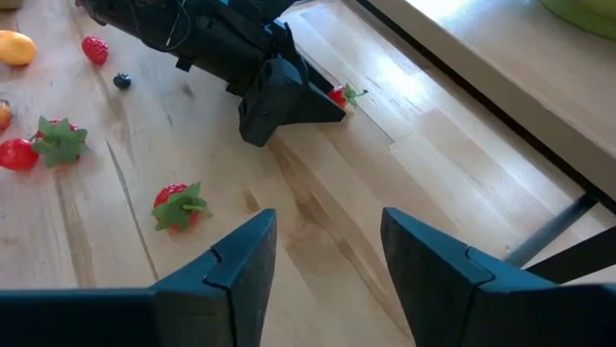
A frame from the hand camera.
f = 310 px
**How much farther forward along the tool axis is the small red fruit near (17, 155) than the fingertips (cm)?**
12.9 cm.

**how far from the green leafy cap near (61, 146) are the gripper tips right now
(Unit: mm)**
My estimate: 240 mm.

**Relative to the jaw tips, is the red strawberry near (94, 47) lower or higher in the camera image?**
The red strawberry near (94, 47) is higher in the camera image.

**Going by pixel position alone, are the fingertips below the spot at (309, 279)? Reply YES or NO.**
NO.

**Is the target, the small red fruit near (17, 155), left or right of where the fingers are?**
left

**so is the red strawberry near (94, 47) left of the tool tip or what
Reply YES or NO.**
YES

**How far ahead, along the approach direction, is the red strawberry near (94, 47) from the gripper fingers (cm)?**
I'd say 24.3 cm.

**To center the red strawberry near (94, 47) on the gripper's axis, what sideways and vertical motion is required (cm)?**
The gripper should go 22.3 cm to the left and 6.4 cm up.

